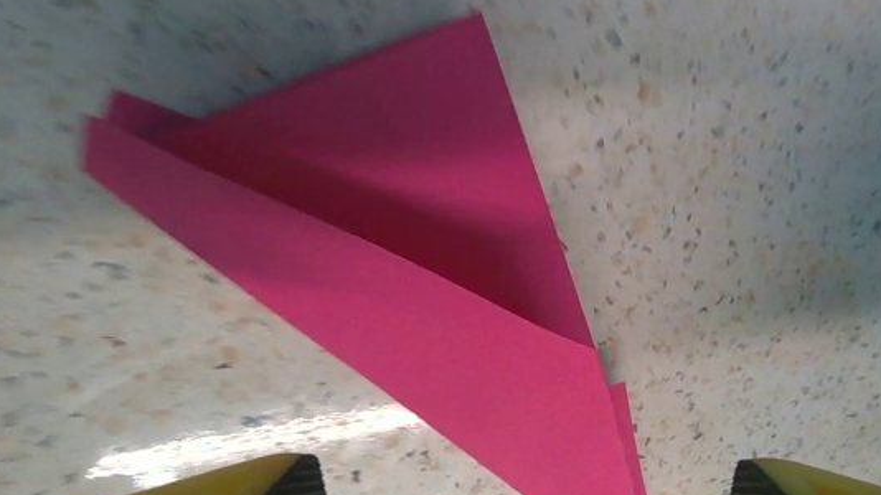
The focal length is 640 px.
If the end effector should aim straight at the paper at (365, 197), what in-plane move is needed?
1.4 inches to the left, 0.8 inches up
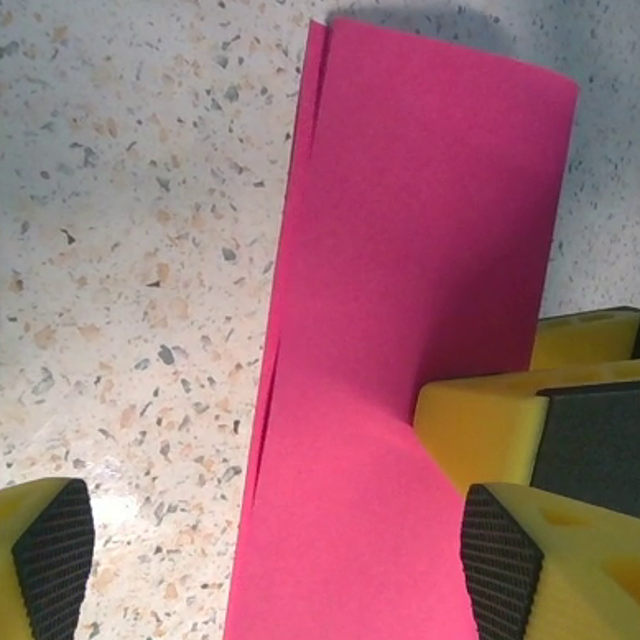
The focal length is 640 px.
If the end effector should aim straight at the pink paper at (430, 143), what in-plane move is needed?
1.6 inches to the right, 1.1 inches up
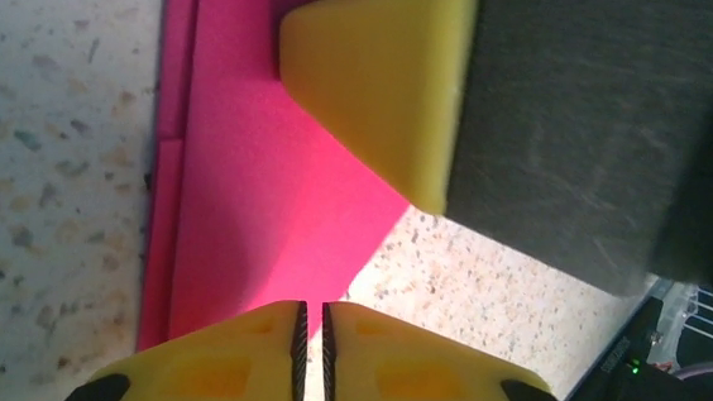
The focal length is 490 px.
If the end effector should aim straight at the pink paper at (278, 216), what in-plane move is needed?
0.3 inches to the left, 0.5 inches up
